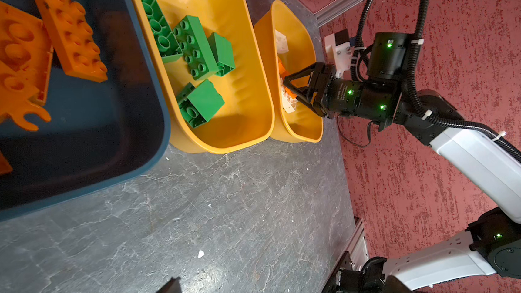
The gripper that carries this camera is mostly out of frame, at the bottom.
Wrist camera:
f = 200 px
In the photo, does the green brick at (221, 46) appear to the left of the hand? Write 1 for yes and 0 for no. 1
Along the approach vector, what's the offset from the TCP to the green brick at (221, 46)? 27.3 cm along the approach axis.
